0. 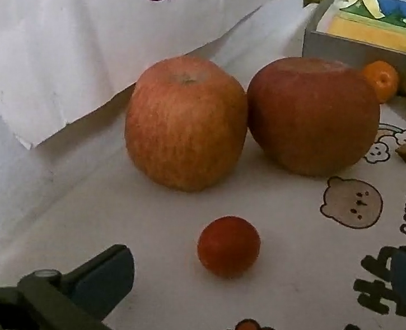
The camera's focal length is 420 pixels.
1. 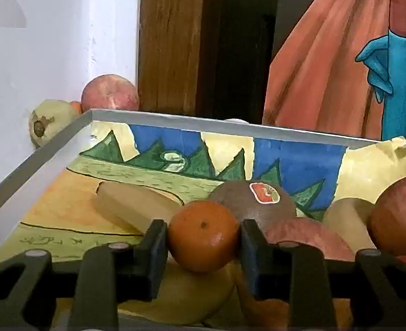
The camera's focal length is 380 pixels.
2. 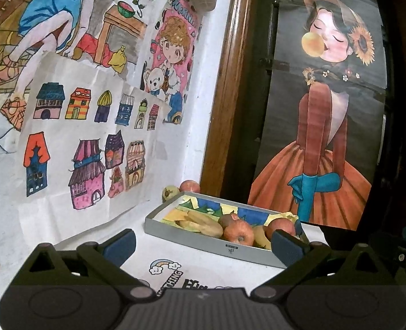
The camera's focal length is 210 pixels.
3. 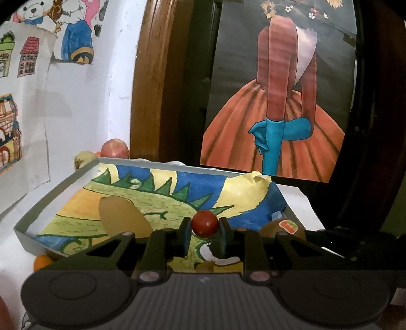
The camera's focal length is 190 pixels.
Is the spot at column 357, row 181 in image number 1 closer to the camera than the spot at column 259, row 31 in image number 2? Yes
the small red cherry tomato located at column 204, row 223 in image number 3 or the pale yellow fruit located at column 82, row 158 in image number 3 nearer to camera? The small red cherry tomato
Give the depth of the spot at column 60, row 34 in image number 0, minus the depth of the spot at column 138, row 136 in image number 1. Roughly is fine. -216 mm
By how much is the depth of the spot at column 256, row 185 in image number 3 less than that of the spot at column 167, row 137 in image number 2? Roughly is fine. 218 mm
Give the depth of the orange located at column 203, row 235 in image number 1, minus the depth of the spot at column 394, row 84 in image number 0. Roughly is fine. -130 mm
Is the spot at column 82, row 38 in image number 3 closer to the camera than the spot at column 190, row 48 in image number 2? Yes
